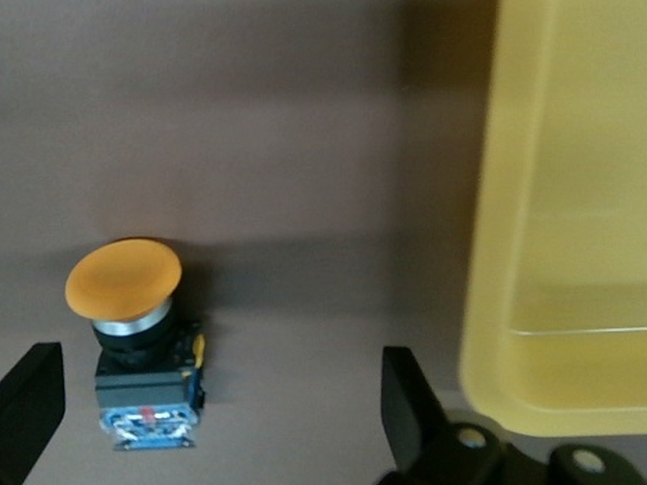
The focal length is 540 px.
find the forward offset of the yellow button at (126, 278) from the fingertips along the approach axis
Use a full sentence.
In the pointing direction, the distance still to close between the jaws and the yellow button at (126, 278) is 14 mm.

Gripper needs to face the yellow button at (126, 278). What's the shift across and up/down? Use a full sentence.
The alignment correction needed for the yellow button at (126, 278) in the gripper's own frame is 34 mm to the left and 21 mm up.

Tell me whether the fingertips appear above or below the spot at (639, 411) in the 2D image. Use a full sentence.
In the 2D image, the fingertips are above the spot at (639, 411).

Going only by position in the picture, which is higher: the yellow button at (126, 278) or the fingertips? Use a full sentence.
The yellow button at (126, 278) is higher in the picture.

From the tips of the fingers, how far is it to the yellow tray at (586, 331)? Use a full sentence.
The separation between the fingertips and the yellow tray at (586, 331) measures 142 mm.

